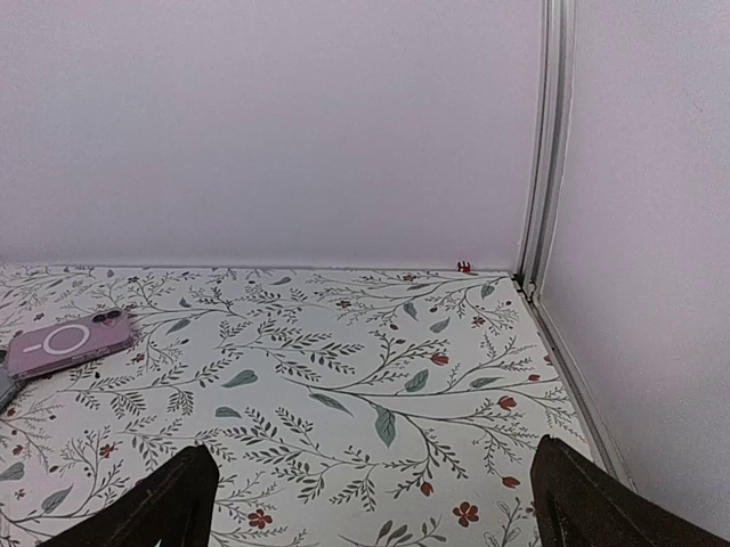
### Taking depth into account, what's the distance between the point at (234, 194) and the point at (634, 425), in centimeters?
50cm

### Relative to the point at (414, 508), how far back does the point at (94, 332) sit, in centimeters?
13cm

### What's the range from the camera to the point at (234, 194), in centimeters?
48cm

### For my depth test, please say which of the point at (341, 356) and the point at (634, 425) is the farther object.
the point at (341, 356)

### What's the 3D distance the point at (189, 360) to the point at (341, 356), in centimeters?
14cm

### Checking: how far is the point at (189, 360) from my camera right now, in centimeters?
33cm

### How far back from the lens is the point at (593, 30), in centimeters?
30cm

